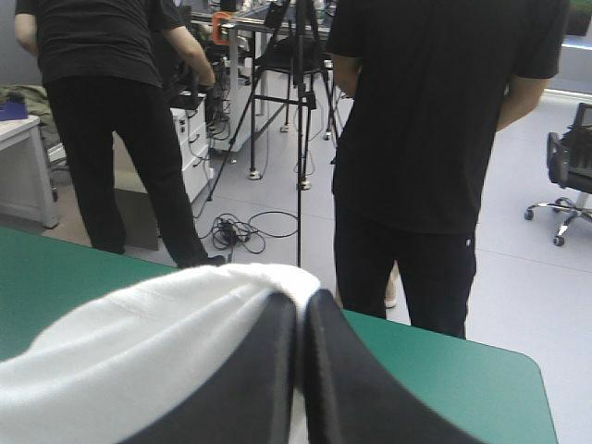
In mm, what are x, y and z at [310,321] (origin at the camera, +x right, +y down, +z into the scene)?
(3, 26, 100)

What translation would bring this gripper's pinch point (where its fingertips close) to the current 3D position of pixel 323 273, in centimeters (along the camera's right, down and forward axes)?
(14.1, 33.1, 215.5)

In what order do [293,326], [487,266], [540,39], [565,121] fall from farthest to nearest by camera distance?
[565,121] > [487,266] > [540,39] > [293,326]

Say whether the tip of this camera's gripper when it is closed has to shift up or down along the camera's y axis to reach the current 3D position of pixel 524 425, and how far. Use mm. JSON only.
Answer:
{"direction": "down", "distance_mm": 306}

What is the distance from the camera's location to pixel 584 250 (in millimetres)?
2552

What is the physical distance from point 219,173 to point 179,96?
0.613 m

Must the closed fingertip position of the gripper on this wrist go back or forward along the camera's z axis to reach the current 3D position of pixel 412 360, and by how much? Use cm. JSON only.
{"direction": "forward", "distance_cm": 66.7}

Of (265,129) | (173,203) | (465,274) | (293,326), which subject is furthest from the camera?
(265,129)

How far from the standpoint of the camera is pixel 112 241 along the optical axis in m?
2.004

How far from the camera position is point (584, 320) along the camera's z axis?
2.048 metres

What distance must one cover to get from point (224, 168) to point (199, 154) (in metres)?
0.499

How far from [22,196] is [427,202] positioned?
7.118 ft

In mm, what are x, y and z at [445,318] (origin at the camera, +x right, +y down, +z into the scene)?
(412, 324, 1258)

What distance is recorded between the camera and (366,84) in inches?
39.94

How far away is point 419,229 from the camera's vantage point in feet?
3.647

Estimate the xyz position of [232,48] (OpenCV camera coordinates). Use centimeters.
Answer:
(-38.6, -94.3, 284.5)

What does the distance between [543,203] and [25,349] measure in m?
3.026

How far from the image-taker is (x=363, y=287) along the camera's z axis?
4.397ft

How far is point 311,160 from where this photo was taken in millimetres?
3440

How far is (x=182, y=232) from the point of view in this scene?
1924 mm

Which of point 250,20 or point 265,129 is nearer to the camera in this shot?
point 250,20

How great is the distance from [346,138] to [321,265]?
129.6 cm

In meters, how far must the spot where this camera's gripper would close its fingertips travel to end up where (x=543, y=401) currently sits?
0.777

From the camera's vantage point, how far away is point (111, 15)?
146.0 centimetres

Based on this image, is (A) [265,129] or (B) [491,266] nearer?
(B) [491,266]

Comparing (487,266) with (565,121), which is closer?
(487,266)

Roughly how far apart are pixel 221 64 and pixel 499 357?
2739mm
